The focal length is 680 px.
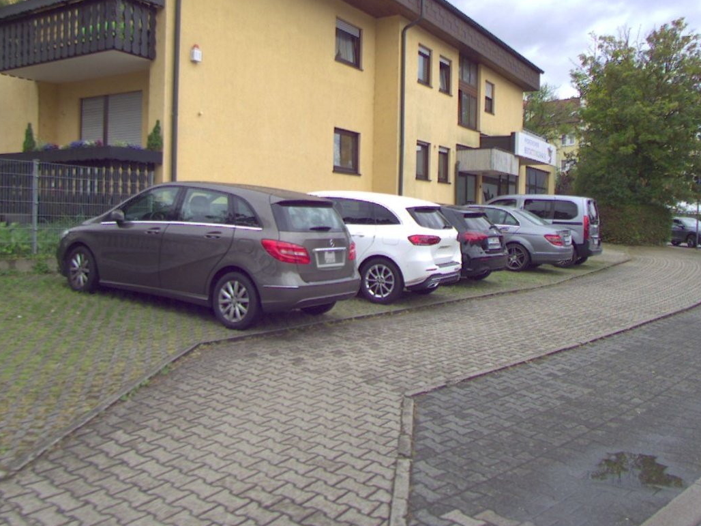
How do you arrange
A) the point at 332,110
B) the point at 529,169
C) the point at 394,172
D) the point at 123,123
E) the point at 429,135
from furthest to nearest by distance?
the point at 529,169, the point at 429,135, the point at 394,172, the point at 332,110, the point at 123,123

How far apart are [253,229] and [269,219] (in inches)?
8.7

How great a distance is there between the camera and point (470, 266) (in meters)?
12.2

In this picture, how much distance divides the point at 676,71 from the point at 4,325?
106 feet

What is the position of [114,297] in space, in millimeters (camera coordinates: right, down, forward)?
(-3053, 424, 8548)

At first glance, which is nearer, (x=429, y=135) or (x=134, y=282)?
(x=134, y=282)

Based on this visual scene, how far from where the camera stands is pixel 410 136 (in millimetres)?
19514

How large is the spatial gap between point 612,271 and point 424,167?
6197 millimetres

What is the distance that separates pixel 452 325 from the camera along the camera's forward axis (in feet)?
28.1

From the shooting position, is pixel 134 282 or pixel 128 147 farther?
pixel 128 147

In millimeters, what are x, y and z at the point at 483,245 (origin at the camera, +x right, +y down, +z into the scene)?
(2344, -306, 12340)

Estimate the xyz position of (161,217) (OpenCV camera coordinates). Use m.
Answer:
(-2.31, -0.53, 8.12)

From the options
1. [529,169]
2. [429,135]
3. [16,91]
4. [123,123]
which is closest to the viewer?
[123,123]

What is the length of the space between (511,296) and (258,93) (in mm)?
6952

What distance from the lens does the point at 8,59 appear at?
42.3 ft

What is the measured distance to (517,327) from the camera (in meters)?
8.51

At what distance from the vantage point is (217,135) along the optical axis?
13.5m

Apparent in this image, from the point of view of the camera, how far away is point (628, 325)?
9.06m

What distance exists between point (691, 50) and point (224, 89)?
26732 mm

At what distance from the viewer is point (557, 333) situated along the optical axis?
828cm

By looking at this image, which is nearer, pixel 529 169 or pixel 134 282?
pixel 134 282

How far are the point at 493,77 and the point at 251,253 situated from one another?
20.4 meters

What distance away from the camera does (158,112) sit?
484 inches
